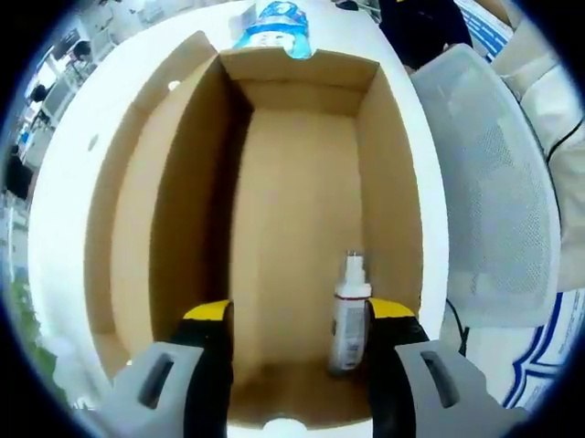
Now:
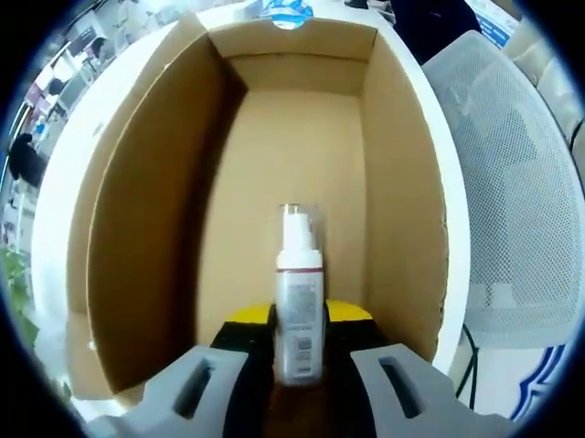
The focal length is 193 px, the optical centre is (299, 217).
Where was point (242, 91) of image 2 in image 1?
[249, 111]
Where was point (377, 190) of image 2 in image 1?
[371, 205]
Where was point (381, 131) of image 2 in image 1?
[375, 158]
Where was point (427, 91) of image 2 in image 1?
[414, 104]
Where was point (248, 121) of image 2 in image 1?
[258, 141]
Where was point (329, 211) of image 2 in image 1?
[333, 221]
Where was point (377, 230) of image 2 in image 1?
[371, 236]
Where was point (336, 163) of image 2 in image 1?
[337, 180]
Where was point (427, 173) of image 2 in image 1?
[409, 205]
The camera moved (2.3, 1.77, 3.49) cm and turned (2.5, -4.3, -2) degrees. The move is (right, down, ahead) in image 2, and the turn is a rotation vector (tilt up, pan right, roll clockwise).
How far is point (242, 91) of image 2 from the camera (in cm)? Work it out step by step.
In image 1: (249, 111)
Lens distortion: too large to triangulate
Depth by eye ~ 17.8 cm
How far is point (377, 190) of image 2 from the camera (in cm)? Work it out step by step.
In image 1: (371, 205)
Lens distortion: small
With the camera's turn undone = (371, 205) rotated by (-2.5, 4.3, 2) degrees = (388, 216)
Parallax in y = 216 - 190 = 26 px
Pixels from centre = 216 - 217 = -1 px
Depth = (focal length * move down - pixels from centre * move ahead) / parallax = (193 * 1.77 - (-1) * 3.49) / 26 = (341.61 - (-3.49)) / 26 = 345.1 / 26 = 13.3 cm
